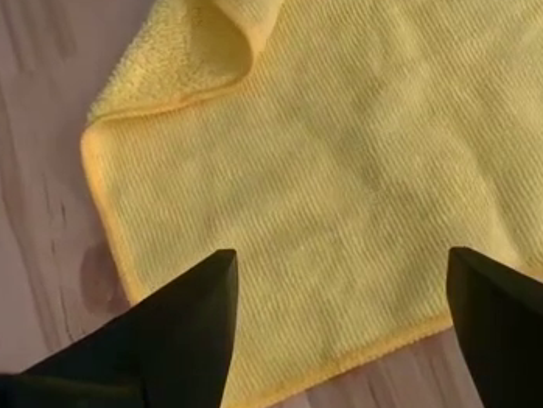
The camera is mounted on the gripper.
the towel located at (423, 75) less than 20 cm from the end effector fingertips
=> Yes.
